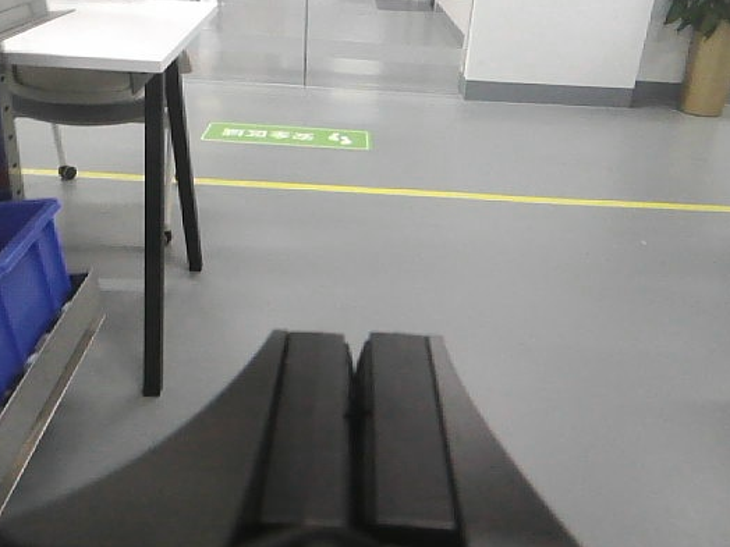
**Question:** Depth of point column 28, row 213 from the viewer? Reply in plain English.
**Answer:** Looks like 1.13 m.

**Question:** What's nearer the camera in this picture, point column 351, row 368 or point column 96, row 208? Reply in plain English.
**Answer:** Point column 351, row 368 is the nearer one.

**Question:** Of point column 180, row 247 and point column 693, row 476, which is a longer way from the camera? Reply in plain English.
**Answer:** Point column 180, row 247, it's more distant.

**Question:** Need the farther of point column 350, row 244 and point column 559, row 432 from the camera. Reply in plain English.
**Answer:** Point column 350, row 244, by depth.

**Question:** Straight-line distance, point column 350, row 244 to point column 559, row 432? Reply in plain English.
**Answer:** Around 0.95 m, point to point.

